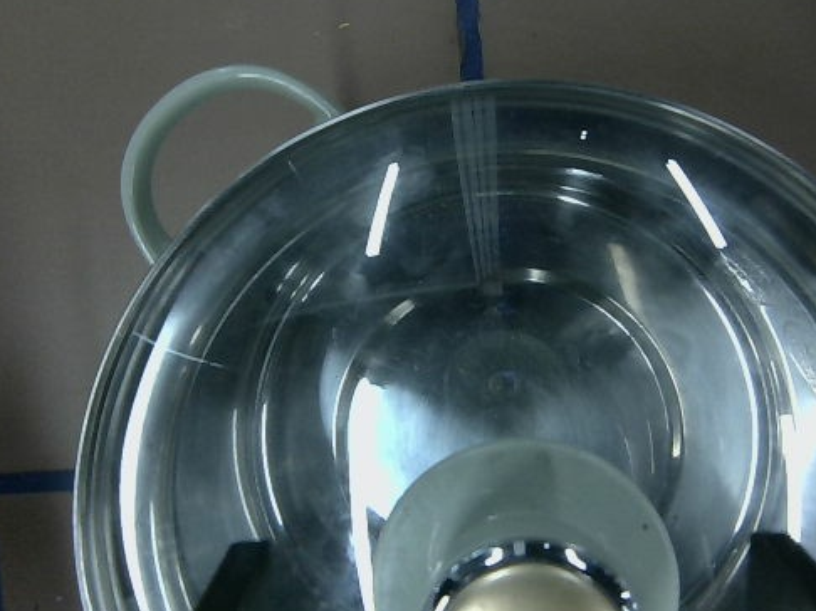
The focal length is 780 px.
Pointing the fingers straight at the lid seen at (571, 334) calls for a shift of 0.04 m right and 0.02 m up.
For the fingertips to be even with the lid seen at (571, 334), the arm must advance 0.14 m.
